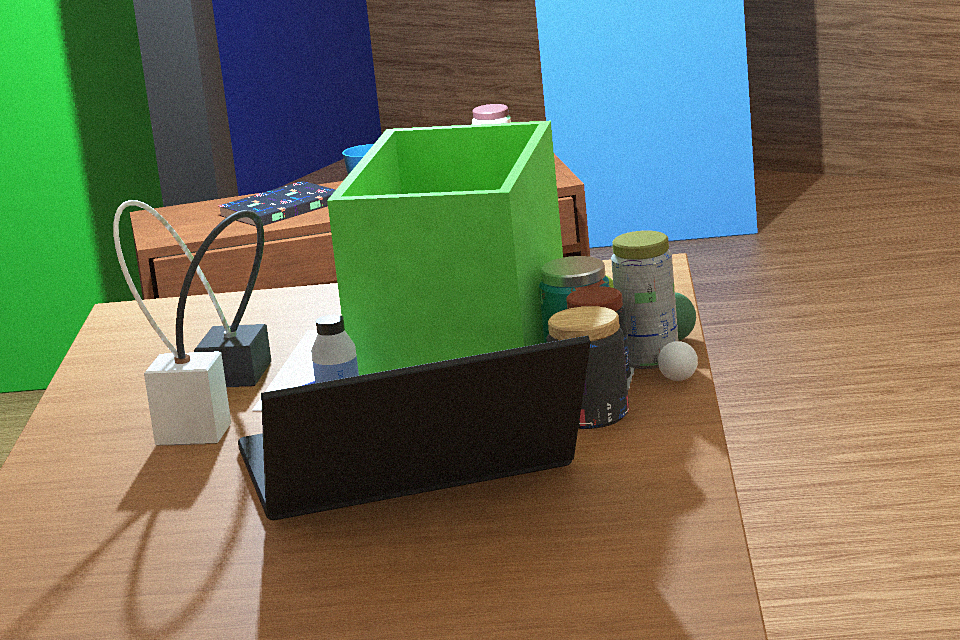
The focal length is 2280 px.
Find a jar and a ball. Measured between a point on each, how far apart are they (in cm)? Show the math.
Jar: pixel (602, 362), depth ~ 233.5 cm
Ball: pixel (677, 361), depth ~ 244.4 cm
Difference in the image plane ~ 8.6 cm
Depth difference = 244.4 - 233.5 = 10.9 cm
Distance = sqrt(difference in the image plane**2 + depth difference**2) = sqrt(8.6**2 + 10.9**2) = 13.9 cm
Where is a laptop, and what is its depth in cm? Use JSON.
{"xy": [417, 428], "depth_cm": 215.6}
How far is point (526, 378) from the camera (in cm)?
213.8
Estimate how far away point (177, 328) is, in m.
2.392
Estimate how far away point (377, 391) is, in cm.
209.4
